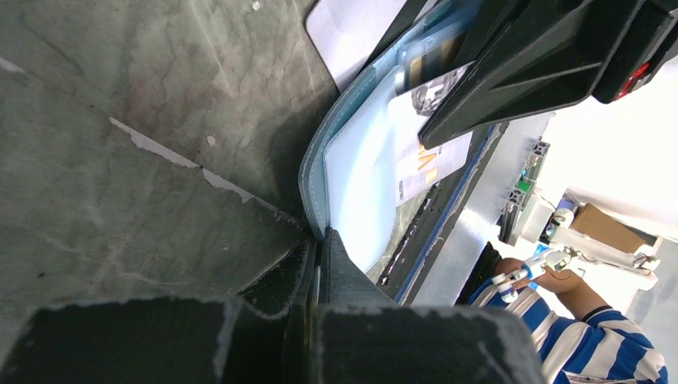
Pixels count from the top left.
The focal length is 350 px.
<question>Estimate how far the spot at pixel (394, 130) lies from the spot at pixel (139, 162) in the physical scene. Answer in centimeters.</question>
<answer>Just about 10.4 centimeters.</answer>
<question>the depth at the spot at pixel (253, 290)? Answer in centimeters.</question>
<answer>Depth: 8.2 centimeters.</answer>
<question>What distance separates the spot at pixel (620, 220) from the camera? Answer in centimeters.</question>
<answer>Estimated at 214.5 centimeters.</answer>
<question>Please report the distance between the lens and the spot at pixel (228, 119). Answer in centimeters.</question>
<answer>It's roughly 9.7 centimeters from the lens.</answer>
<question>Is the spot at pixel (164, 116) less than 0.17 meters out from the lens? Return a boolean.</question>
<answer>true</answer>
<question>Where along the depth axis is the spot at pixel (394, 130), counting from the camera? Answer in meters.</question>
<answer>It's about 0.155 meters away.</answer>
